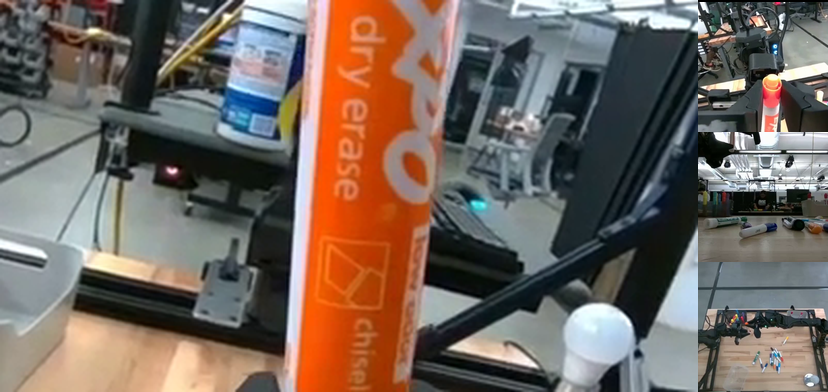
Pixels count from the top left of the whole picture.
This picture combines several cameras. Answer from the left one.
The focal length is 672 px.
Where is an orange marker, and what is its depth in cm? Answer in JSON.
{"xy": [347, 160], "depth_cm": 8.2}
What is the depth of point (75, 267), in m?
0.618
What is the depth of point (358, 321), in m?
0.088
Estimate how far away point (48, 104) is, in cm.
496.9
